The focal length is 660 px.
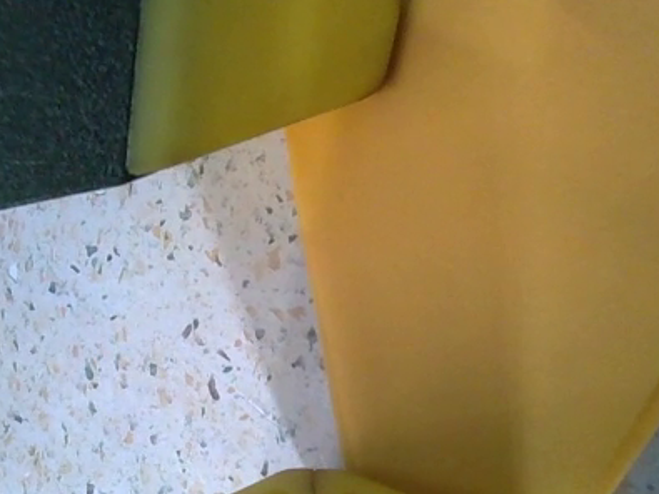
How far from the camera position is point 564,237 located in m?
0.075

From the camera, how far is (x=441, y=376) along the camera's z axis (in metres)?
0.084

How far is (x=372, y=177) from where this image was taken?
3.60 inches

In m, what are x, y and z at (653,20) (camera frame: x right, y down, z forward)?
(0.034, -0.024, 0.070)

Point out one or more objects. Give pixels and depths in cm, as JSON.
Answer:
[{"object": "folded paper", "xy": [524, 224], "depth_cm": 7.8}]

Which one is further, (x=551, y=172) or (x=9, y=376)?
(x=9, y=376)

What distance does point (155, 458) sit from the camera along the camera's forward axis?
12.1 centimetres

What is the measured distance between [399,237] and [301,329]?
0.075 ft

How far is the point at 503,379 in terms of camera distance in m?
0.079

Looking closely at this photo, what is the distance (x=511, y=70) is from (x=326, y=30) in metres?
0.023

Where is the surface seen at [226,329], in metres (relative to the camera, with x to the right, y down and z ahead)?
(-0.018, 0.014, 0.111)

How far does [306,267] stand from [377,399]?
2.3 cm

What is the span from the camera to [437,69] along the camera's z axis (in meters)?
0.085

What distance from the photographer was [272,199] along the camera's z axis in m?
0.105

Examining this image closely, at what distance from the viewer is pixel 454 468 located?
8.3 centimetres

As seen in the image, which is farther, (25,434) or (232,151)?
(25,434)

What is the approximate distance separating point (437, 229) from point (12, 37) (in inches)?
2.09
